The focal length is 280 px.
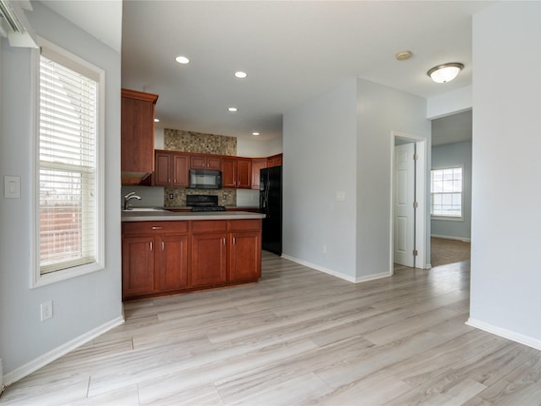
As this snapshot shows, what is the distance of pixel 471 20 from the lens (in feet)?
8.09

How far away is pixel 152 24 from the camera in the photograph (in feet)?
8.22

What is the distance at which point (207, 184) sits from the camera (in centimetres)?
642

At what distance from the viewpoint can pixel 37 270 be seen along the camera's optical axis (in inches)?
70.5

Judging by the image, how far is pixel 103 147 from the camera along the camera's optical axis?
7.42ft

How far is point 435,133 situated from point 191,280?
654 cm

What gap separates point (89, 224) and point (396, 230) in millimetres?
4493

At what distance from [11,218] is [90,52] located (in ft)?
4.49

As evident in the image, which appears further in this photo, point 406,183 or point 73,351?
point 406,183

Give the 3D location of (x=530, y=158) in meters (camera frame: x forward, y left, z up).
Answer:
(2.10, -1.97, 0.34)

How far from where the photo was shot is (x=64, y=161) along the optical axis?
2005mm

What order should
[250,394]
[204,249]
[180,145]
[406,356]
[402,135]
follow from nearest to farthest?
[250,394]
[406,356]
[204,249]
[402,135]
[180,145]

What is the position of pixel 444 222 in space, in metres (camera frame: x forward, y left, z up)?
(8.22, -5.17, -0.56)

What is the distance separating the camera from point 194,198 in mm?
6563

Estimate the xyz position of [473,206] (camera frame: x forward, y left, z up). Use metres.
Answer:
(2.43, -1.78, -0.03)

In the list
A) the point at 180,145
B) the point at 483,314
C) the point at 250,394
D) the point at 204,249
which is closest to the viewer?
the point at 250,394

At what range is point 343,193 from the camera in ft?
12.7

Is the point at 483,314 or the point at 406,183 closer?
the point at 483,314

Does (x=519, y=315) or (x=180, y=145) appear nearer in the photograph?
(x=519, y=315)

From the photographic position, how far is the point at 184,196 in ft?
21.6

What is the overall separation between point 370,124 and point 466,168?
553cm

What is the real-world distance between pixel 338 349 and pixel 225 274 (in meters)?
1.77

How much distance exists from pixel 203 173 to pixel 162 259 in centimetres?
359
